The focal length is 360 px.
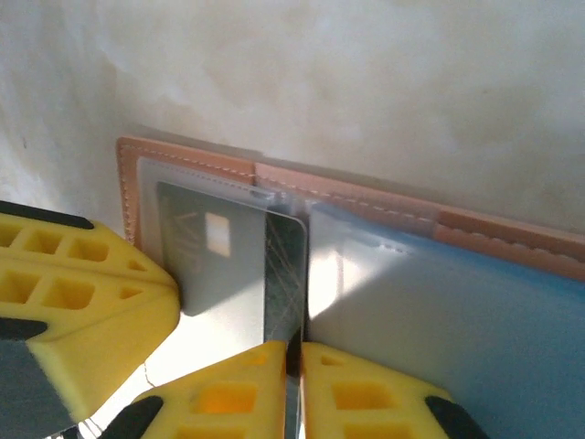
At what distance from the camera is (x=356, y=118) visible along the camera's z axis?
69mm

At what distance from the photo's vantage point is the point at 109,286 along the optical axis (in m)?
0.10

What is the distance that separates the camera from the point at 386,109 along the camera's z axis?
6.5 centimetres

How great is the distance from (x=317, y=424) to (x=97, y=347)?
6.5 centimetres

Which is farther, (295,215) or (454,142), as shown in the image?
(295,215)

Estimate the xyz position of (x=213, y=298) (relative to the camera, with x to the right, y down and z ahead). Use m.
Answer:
(-0.024, 0.022, 0.107)

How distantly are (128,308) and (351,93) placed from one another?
7.9 centimetres

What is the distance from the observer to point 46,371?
0.08 m

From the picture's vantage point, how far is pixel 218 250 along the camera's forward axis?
10.0 cm

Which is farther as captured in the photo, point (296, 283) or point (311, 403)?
point (296, 283)

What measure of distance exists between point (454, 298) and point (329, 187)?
32 mm

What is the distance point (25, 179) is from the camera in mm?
197

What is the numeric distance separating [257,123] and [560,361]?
73mm

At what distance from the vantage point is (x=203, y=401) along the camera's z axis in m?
0.07

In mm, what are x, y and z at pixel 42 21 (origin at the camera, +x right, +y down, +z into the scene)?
(-94, -76, 134)

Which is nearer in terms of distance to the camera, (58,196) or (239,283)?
(239,283)

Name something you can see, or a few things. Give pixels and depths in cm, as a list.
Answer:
- dark grey card [229, 275]: 9.9 cm
- pale table [366, 91]: 6.6 cm

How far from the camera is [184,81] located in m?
0.10
